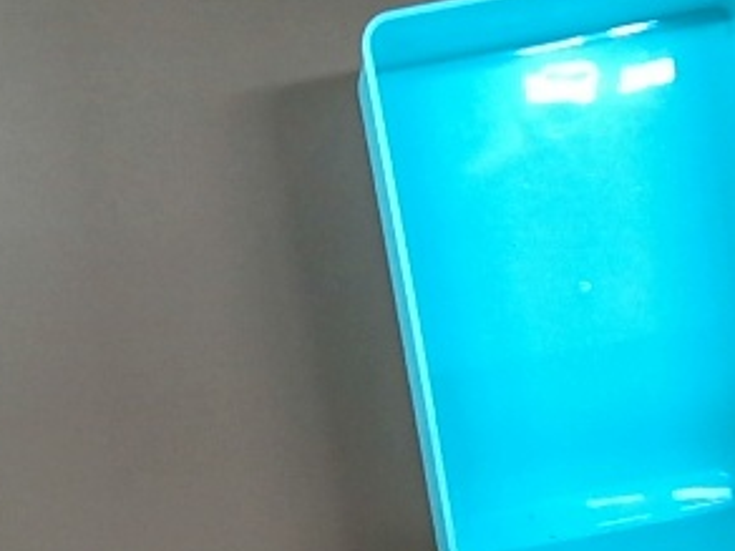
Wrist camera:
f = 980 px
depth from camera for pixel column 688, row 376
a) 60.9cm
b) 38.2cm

a)

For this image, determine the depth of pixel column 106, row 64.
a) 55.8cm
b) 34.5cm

a)

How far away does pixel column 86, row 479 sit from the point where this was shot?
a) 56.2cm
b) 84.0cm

a)

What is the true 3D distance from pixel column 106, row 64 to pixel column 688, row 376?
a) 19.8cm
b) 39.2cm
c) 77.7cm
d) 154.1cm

b)

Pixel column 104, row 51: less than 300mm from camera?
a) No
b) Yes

a)

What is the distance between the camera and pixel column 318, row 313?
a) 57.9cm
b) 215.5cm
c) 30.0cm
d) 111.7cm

a)

